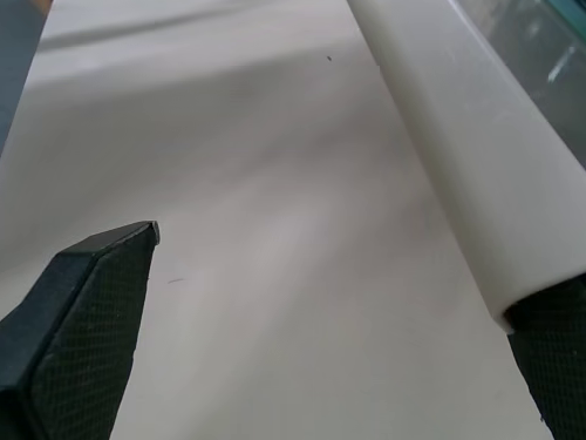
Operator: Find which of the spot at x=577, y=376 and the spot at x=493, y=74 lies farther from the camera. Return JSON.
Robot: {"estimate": "spot at x=493, y=74"}
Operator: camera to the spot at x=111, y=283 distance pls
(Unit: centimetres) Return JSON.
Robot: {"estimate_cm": 7.6}
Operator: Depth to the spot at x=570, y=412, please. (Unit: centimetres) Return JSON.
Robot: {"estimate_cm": 7.0}
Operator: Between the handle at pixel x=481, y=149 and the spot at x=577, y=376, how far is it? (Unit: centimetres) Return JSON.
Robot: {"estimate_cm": 4.0}
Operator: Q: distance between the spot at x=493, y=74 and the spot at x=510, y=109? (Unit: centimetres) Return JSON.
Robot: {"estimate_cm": 1.0}
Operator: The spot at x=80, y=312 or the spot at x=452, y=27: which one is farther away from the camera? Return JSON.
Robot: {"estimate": "spot at x=452, y=27"}
